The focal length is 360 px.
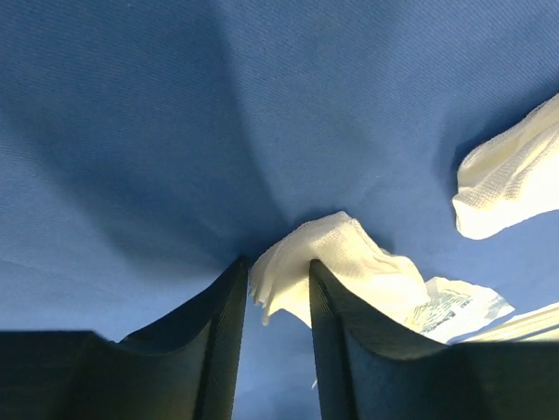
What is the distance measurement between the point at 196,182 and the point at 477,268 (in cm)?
17.6

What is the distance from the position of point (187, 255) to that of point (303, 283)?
4.5cm

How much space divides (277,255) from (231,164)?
4.5cm

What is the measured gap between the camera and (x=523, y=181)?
4.09 inches

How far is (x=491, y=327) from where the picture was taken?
323 mm

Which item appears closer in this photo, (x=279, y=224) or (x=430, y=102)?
(x=430, y=102)

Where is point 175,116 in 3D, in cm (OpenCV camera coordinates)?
(-2.4, -2.2, 8.6)

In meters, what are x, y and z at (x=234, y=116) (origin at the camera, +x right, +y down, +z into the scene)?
(-0.011, -0.023, 0.090)

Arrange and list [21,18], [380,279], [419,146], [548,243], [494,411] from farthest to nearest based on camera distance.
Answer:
1. [548,243]
2. [380,279]
3. [419,146]
4. [21,18]
5. [494,411]

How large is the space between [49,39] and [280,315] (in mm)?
153

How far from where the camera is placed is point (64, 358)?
0.03m

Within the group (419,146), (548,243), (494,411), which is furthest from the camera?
(548,243)

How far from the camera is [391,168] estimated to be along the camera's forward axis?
12.0 centimetres

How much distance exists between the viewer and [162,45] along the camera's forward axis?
73 millimetres

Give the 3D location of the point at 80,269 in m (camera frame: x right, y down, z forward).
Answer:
(-0.066, 0.020, 0.119)

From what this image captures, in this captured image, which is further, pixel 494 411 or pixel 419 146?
pixel 419 146

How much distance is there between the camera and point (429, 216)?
0.15 metres

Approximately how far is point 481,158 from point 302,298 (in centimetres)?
8.2

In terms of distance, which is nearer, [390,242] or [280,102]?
[280,102]

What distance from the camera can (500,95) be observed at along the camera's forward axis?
10.7cm

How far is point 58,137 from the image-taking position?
0.08m

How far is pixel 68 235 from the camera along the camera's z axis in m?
0.11

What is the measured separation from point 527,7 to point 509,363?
0.301 ft
